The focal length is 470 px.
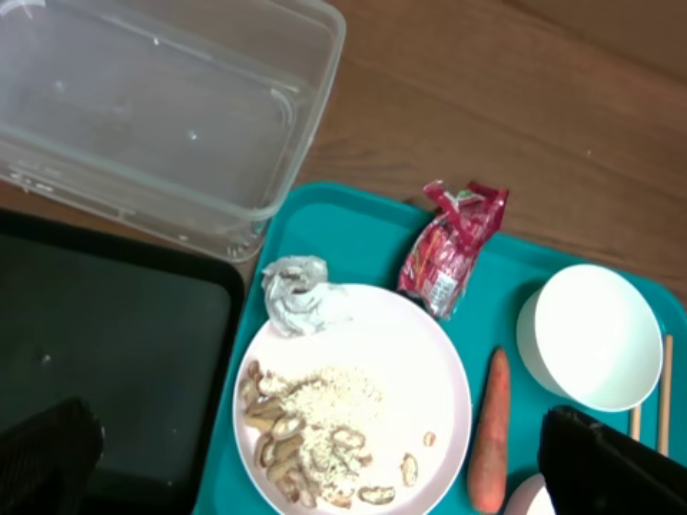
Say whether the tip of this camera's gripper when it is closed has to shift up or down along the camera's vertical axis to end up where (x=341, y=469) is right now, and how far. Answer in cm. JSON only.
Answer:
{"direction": "down", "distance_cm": 12.4}

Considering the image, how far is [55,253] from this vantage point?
349 millimetres

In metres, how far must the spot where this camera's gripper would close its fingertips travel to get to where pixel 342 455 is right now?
0.272

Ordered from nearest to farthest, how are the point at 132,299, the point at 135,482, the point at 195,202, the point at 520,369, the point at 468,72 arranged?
the point at 195,202
the point at 135,482
the point at 132,299
the point at 520,369
the point at 468,72

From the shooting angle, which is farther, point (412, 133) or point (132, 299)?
point (412, 133)

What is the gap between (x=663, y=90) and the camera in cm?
56.5

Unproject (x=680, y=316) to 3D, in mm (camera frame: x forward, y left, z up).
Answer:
(458, -323, -57)

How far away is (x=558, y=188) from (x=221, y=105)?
34.6cm

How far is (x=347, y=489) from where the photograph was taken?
0.345m

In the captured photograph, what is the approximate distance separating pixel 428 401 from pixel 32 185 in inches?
14.31

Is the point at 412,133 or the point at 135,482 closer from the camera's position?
the point at 135,482

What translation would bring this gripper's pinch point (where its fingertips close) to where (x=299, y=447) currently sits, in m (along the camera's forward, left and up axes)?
(0.246, 0.027, -0.106)

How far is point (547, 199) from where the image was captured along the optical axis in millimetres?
480

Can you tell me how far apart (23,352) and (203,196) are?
0.183 metres

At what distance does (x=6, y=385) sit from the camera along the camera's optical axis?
1.039 ft

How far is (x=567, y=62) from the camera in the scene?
0.544 metres

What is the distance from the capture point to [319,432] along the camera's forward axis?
0.346 meters

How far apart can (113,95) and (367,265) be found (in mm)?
267

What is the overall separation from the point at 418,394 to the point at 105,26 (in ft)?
1.397

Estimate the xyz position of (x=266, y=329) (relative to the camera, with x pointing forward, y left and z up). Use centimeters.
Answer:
(35.5, 5.9, -5.6)

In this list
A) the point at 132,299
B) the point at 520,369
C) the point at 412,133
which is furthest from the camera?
the point at 412,133

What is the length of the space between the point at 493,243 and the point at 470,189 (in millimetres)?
57

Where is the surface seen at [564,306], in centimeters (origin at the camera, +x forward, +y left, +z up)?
(42.8, -19.9, -4.5)

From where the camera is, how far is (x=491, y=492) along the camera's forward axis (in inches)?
13.95

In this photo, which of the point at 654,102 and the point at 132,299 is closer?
the point at 132,299

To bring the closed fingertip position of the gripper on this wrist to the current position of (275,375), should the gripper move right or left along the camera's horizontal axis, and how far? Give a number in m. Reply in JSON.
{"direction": "left", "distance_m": 0.047}

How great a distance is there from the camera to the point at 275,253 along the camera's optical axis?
389mm
